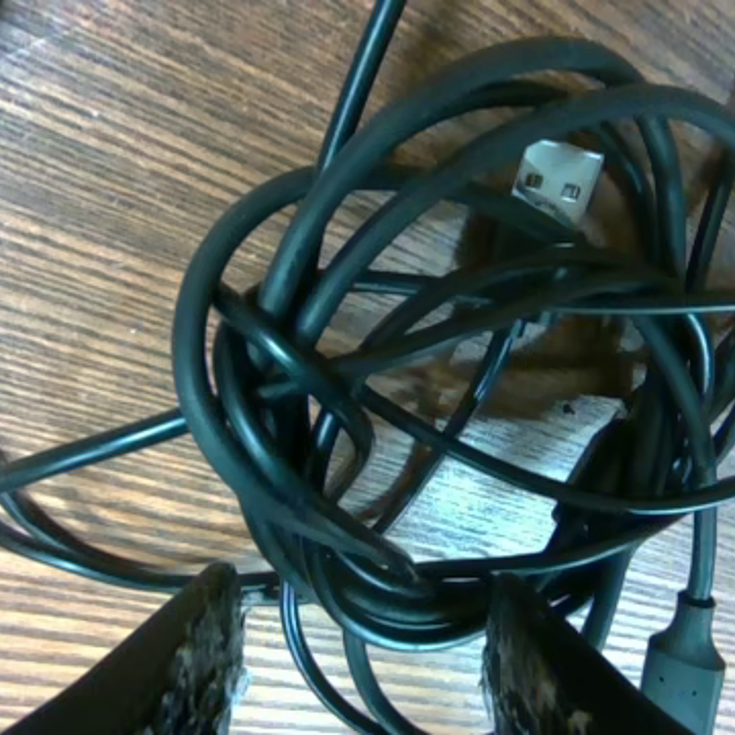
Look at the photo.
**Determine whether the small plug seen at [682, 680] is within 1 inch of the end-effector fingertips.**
no

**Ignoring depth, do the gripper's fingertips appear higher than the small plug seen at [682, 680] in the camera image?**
yes

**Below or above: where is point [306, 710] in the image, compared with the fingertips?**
below

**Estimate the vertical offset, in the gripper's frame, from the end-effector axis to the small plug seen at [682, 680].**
4.0 cm down

